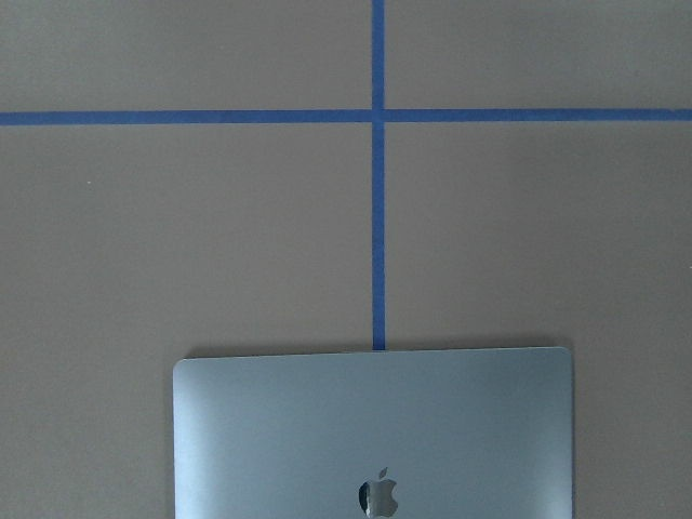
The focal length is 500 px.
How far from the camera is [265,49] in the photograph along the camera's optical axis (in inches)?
15.22

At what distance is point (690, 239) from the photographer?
0.401 meters

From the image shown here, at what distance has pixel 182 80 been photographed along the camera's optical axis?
385 mm

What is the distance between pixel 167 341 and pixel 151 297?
0.116ft

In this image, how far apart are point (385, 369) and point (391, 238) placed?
0.332ft

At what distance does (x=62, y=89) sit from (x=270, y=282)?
217 mm

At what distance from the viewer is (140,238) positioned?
15.18 inches

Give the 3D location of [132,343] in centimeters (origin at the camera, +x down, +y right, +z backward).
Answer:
(6.3, -16.4, -38.6)

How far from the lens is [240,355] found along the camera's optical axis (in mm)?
390

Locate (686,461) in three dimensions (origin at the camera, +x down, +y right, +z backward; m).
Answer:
(0.161, 0.275, -0.403)

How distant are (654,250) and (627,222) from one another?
32mm

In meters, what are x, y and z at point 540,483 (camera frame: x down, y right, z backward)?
(0.172, 0.150, -0.388)

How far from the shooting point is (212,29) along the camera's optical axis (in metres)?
0.385

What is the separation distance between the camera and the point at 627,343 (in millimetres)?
401

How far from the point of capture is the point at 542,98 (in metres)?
0.396

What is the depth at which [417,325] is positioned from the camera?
0.395m

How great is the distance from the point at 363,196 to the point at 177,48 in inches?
7.17

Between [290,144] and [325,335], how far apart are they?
0.497 feet
